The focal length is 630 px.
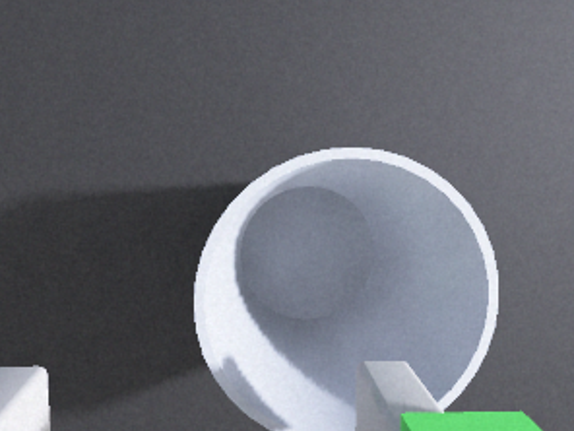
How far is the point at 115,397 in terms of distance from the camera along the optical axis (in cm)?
26.8

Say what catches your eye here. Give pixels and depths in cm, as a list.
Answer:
- cup (342,288): 27.0 cm

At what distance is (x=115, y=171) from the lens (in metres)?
0.258

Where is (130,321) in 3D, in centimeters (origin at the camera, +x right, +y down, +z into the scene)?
(-6.7, 4.5, 26.5)

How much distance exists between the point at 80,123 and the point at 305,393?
13.9 centimetres

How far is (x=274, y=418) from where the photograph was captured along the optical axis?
18.8cm

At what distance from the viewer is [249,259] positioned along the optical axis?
0.866 feet

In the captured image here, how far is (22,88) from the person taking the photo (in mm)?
250

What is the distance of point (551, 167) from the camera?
0.913ft

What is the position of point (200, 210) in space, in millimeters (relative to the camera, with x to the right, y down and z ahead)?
(-37, -2, 264)

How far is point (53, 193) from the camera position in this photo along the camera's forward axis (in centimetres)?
25.6

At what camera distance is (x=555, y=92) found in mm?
275
